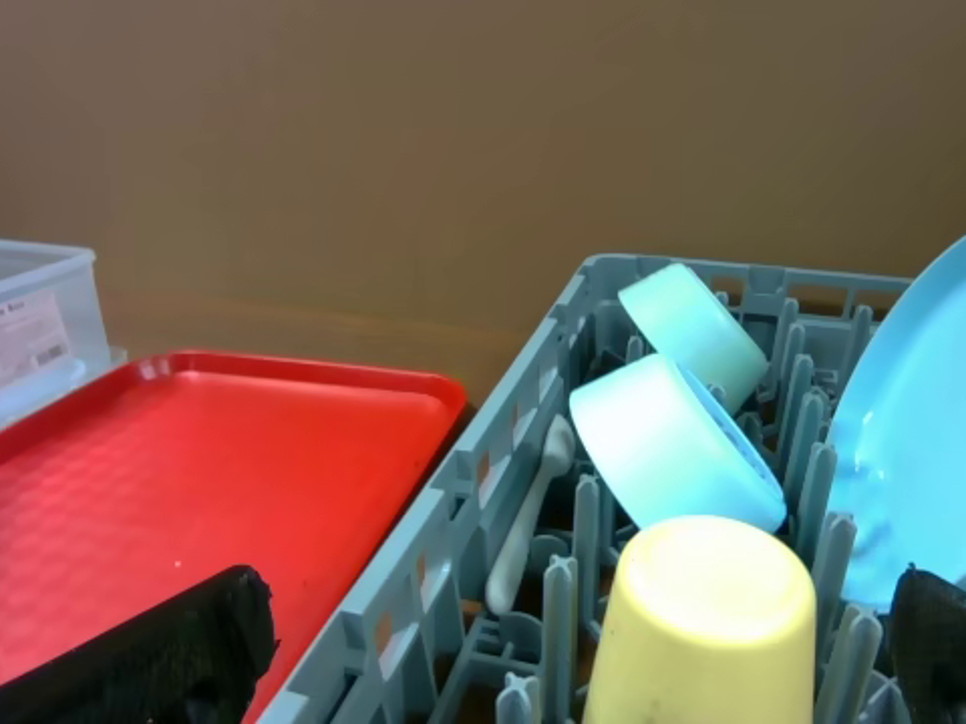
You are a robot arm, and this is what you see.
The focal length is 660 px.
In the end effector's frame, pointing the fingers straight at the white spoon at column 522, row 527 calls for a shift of 3.1 cm left and 15.0 cm down.
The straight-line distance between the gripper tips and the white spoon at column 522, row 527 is 25.4 cm.
